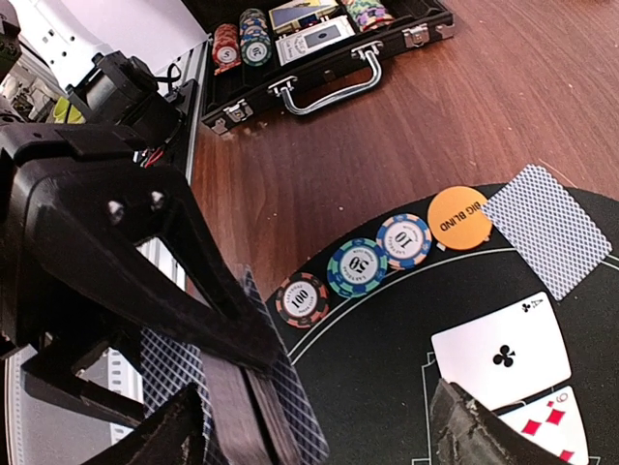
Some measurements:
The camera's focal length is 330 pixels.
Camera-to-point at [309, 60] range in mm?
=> Around 305 mm.
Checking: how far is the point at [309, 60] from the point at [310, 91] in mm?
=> Best guess: 35 mm.
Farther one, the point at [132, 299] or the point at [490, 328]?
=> The farther one is the point at [490, 328].
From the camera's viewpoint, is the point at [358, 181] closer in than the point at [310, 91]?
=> Yes
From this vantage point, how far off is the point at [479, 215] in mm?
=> Maybe 214 mm.
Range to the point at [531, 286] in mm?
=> Close to 185 mm.
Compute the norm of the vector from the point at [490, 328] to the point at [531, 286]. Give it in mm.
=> That's roughly 41 mm.
